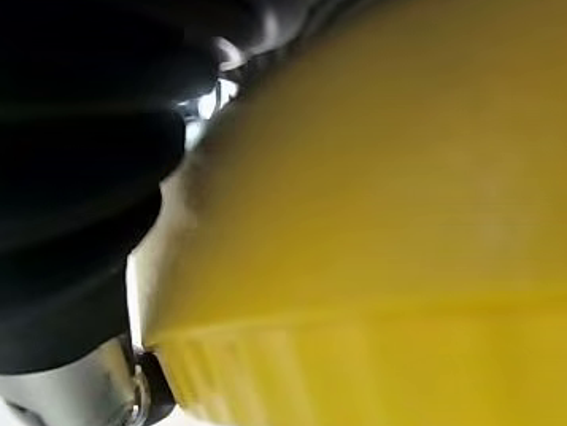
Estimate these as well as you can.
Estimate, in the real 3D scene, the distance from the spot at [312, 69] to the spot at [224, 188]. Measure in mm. 22 mm
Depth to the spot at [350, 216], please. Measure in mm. 65 mm
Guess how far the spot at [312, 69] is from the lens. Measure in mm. 73 mm
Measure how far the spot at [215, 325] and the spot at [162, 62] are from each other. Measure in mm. 35 mm
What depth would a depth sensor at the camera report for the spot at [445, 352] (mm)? 53 mm
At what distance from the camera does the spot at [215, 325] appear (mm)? 73 mm
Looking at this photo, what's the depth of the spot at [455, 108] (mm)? 63 mm
